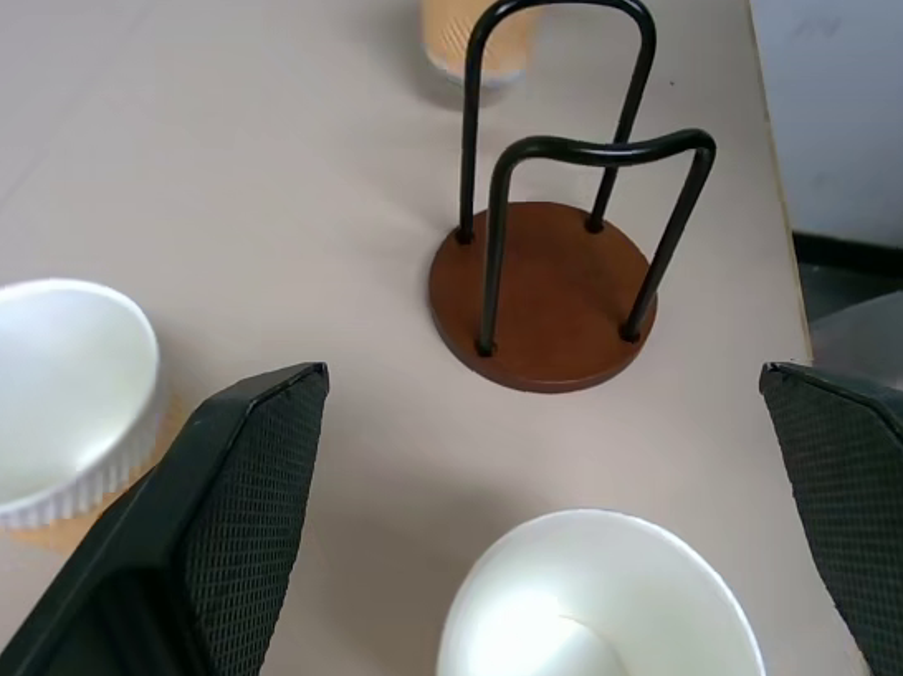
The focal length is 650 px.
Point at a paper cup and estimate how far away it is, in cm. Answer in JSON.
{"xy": [589, 622], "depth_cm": 21.6}
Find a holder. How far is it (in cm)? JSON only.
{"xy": [569, 333], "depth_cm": 28.2}
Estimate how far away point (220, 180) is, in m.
0.329
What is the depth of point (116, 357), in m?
0.205
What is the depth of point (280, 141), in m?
0.346
